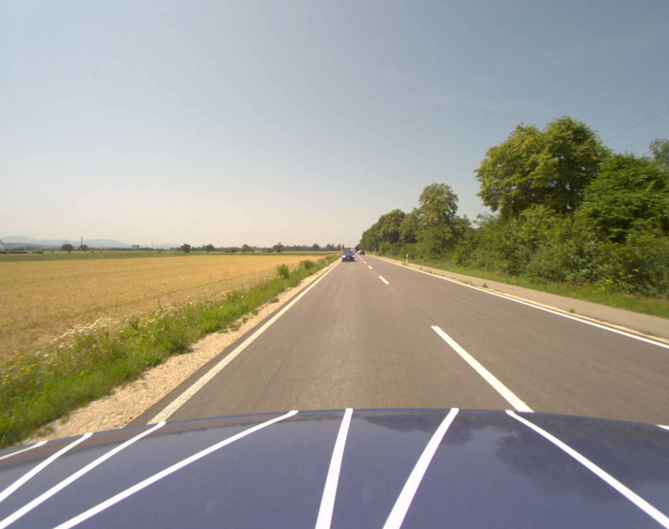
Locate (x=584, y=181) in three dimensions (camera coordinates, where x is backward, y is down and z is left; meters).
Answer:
(-19.74, -5.53, -16.71)

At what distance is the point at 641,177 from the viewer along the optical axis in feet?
48.2

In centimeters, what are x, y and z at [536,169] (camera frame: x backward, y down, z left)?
(-1755, -555, -1197)

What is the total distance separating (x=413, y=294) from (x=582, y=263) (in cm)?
770

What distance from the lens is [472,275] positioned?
21738mm

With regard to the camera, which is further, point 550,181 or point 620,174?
point 550,181

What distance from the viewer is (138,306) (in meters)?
11.0

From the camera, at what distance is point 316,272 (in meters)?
24.1

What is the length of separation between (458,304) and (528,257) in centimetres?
1001

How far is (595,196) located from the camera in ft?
52.9

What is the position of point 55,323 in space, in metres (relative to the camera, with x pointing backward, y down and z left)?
(-8.74, 1.55, 7.37)

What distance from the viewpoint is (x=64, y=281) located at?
1943 centimetres

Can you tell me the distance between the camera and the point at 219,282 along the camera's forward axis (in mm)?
18217

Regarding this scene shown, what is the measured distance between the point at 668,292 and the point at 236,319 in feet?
42.7

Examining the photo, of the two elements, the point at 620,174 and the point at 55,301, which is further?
the point at 620,174

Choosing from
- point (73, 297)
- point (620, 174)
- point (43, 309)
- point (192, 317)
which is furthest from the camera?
point (620, 174)

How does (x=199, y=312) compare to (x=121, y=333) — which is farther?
(x=199, y=312)

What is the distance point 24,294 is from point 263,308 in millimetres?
11345

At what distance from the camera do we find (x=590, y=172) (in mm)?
17804

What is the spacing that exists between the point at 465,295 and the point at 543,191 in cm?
1256

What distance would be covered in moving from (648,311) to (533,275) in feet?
23.5

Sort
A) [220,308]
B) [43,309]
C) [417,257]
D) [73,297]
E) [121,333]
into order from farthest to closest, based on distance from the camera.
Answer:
1. [417,257]
2. [73,297]
3. [43,309]
4. [220,308]
5. [121,333]

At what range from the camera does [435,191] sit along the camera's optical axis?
50.4 metres
